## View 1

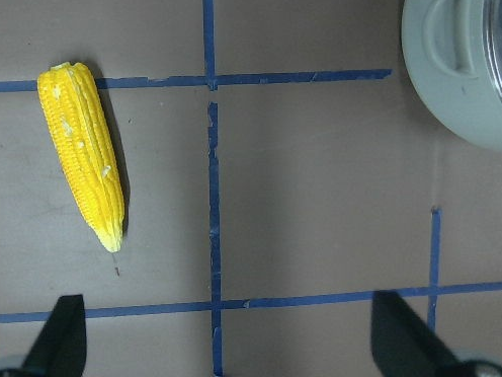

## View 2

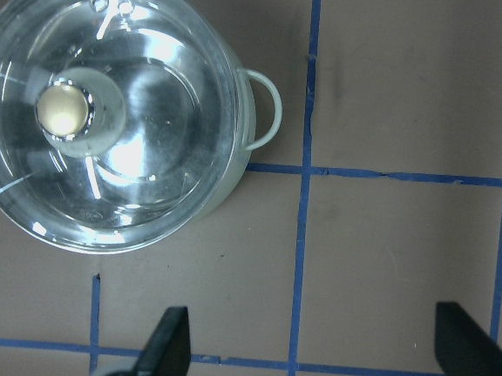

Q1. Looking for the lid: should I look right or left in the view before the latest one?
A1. right

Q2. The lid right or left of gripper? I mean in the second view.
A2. left

